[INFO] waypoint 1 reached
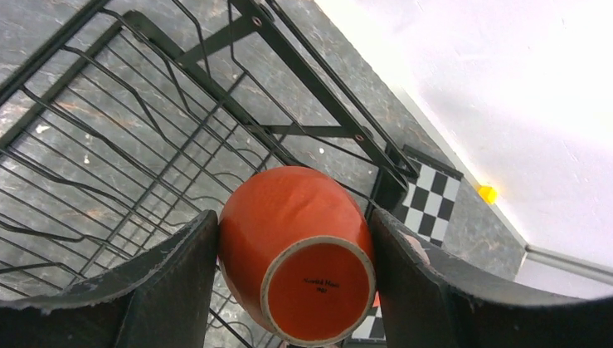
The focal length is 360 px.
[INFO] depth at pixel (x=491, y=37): 41.4 centimeters
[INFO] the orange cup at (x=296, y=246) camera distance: 10.7 centimeters
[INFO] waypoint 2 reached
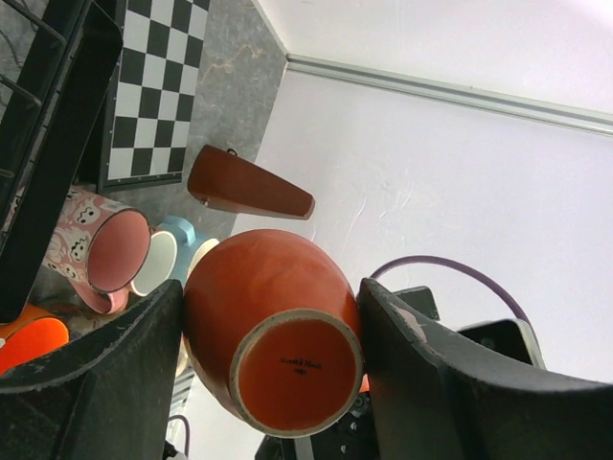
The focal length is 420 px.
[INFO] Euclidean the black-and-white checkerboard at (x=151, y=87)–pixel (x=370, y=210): 51.9 centimeters
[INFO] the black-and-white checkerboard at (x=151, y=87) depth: 47.0 centimeters
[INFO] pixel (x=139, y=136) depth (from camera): 47.8 centimeters
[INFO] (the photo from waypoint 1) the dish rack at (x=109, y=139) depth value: 35.8 centimeters
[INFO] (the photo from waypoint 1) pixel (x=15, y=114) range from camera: 32.3 centimeters
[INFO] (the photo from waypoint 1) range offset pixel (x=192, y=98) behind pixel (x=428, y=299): 30.1 centimeters
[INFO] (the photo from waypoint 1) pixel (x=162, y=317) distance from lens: 8.2 centimeters
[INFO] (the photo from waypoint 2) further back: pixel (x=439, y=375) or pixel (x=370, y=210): pixel (x=370, y=210)
